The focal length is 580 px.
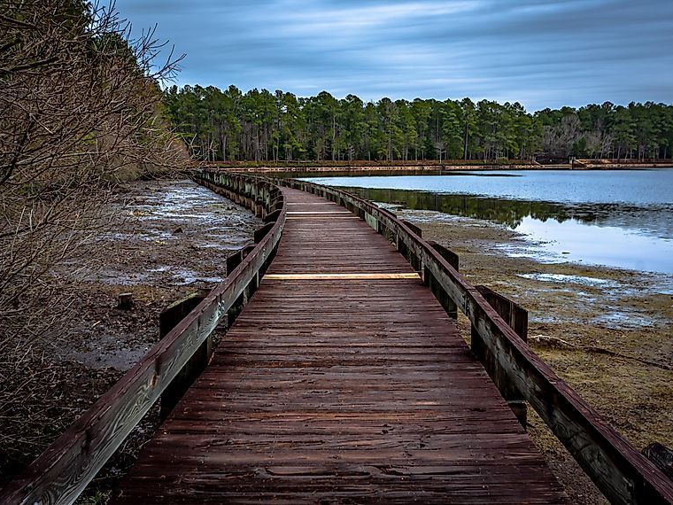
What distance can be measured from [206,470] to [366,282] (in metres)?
5.51

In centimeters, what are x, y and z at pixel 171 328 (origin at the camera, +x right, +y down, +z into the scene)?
(-127, 58, 443)

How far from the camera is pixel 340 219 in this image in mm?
17484

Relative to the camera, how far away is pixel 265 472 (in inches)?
130

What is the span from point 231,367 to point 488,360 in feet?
7.16

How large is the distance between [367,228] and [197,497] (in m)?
12.3

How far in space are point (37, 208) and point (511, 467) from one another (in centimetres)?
474

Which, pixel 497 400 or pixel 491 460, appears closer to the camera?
pixel 491 460

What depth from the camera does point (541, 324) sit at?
10.1 m

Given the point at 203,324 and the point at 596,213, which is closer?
the point at 203,324

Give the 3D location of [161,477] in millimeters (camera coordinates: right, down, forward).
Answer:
(-983, 1267, 3247)

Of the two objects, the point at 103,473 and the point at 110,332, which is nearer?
the point at 103,473

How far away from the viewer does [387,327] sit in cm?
625

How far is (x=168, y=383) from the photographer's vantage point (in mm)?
3684

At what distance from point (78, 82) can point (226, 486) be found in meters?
3.81

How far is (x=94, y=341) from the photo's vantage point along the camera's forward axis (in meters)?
8.08

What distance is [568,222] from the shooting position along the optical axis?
27.7 meters

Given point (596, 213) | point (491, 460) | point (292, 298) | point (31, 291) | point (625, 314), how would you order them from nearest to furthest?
point (491, 460)
point (31, 291)
point (292, 298)
point (625, 314)
point (596, 213)

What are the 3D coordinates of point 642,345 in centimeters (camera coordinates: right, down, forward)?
(482, 147, 909)

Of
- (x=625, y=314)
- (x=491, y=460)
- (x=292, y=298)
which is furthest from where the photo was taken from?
(x=625, y=314)

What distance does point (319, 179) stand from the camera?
6831 cm

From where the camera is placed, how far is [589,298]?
12.4 metres

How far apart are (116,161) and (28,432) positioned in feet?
9.87
